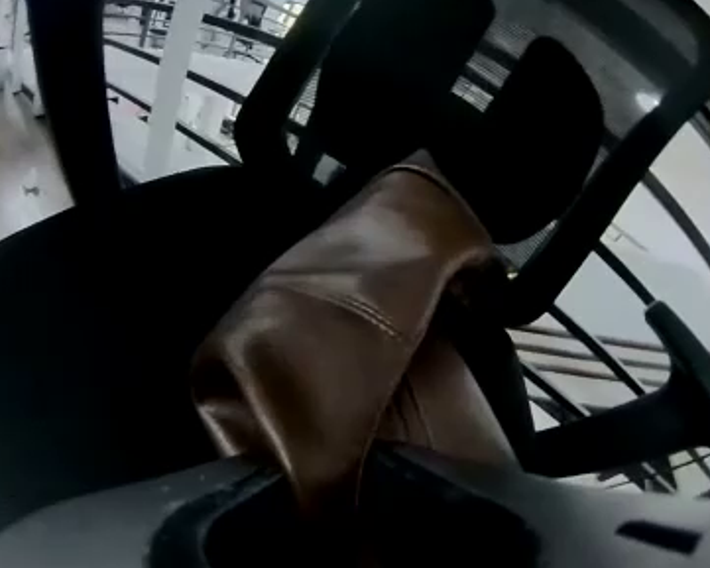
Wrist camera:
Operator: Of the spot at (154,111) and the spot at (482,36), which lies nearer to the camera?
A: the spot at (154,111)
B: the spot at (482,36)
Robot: B
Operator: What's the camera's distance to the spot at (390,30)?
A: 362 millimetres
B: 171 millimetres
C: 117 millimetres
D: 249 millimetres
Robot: D
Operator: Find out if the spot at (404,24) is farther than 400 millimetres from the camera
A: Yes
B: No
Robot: B
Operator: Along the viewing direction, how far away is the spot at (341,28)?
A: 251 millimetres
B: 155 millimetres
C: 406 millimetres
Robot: A
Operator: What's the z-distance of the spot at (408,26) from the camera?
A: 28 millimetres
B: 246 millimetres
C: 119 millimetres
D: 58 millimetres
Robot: B
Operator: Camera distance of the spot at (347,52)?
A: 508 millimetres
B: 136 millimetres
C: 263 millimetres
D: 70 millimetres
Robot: C
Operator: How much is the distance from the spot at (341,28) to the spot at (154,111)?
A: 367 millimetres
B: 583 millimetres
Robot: B
